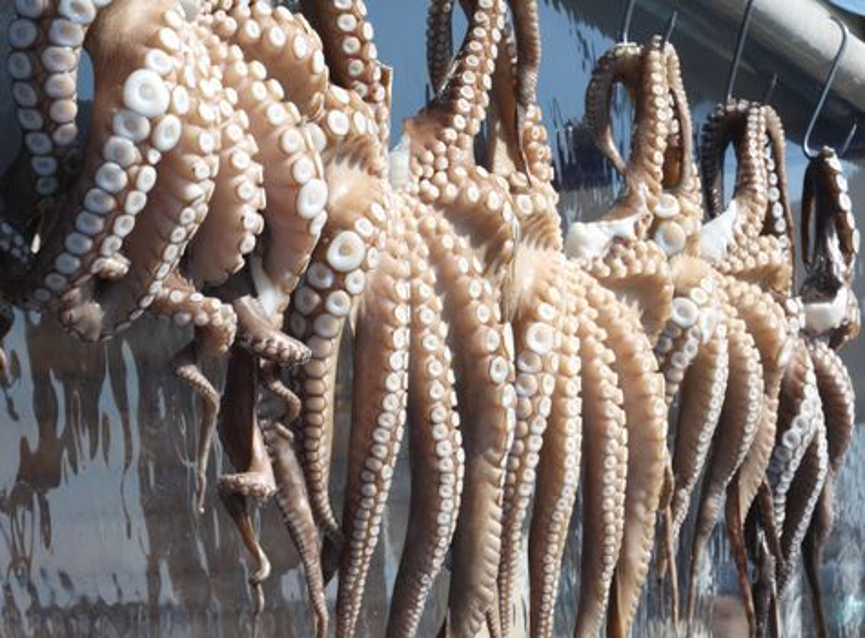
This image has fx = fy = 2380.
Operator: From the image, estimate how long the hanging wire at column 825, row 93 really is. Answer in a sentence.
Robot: It measures roughly 0.13 meters.
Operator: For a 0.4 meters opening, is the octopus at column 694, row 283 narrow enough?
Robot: Yep
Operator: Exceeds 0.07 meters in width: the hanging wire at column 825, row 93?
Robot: Nope
